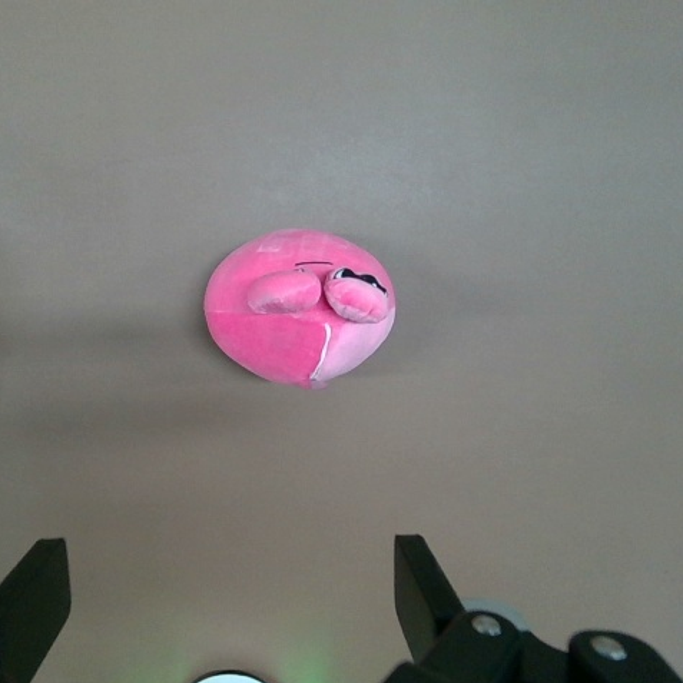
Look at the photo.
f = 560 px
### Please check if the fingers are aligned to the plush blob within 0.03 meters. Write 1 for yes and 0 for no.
0

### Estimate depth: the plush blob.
0.439 meters

